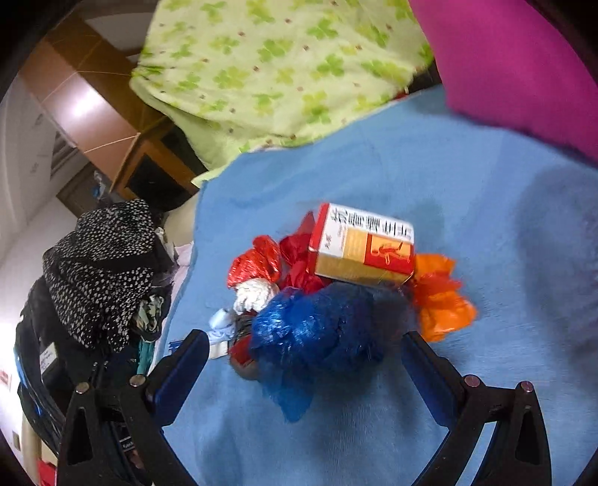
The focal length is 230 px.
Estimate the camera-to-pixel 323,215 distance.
17.7 cm

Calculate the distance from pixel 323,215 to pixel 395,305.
9.8 cm

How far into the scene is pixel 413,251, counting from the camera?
16.3 cm

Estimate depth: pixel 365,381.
16.4 cm

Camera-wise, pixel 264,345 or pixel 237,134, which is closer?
pixel 264,345

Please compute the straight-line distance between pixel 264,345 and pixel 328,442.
10.2 cm

